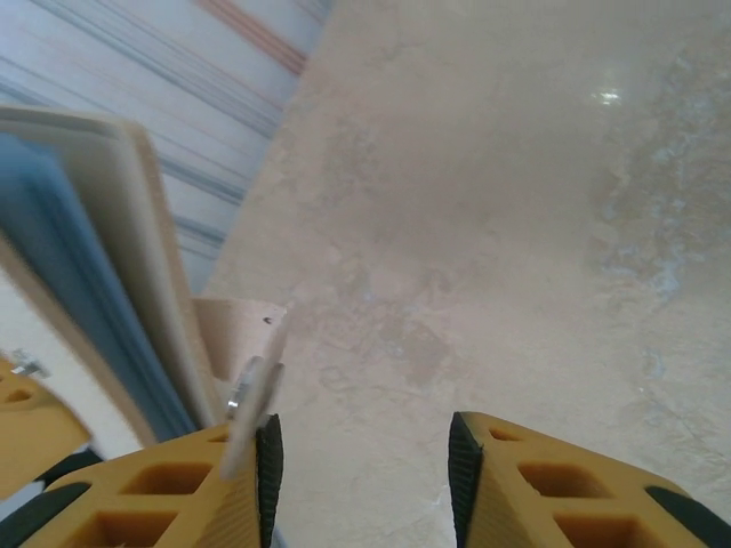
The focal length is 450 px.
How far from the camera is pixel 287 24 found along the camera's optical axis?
65.7 cm

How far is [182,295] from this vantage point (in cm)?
9.2

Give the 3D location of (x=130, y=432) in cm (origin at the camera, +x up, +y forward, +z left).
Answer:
(-3.4, 9.5, 4.9)

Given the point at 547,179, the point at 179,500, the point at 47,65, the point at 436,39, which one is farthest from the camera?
the point at 47,65

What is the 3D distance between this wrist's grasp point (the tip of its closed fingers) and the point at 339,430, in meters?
0.289

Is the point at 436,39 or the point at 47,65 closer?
the point at 436,39

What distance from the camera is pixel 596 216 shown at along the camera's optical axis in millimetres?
264

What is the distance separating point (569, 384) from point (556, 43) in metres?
0.242

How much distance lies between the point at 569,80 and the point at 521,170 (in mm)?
69

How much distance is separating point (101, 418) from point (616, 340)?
0.775 ft

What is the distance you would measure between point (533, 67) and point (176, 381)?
0.337 m

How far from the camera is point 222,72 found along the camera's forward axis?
2.082 ft

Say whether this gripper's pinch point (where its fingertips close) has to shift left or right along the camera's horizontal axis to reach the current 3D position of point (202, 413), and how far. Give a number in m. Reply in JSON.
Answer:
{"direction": "left", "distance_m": 0.038}

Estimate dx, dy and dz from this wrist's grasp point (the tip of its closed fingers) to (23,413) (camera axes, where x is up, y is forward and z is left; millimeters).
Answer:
(-4, 25, 91)

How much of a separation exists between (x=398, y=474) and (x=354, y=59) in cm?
45.5

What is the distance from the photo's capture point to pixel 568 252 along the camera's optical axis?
270 mm

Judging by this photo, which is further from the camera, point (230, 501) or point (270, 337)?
point (270, 337)

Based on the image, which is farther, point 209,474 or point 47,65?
point 47,65

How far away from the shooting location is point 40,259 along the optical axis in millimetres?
76

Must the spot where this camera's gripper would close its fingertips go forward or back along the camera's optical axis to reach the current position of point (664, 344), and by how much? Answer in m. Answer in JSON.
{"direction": "forward", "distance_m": 0.126}

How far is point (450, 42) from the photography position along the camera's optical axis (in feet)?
1.355

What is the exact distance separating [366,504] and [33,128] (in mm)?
314

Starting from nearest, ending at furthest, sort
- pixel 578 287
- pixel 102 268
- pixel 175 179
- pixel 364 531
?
pixel 102 268, pixel 578 287, pixel 364 531, pixel 175 179

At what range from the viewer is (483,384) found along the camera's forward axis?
0.285 meters

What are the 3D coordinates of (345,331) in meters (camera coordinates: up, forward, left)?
(-0.053, 0.397, 0.015)

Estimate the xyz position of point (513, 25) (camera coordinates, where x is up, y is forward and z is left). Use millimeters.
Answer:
(199, 361, -122)

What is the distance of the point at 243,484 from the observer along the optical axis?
70mm
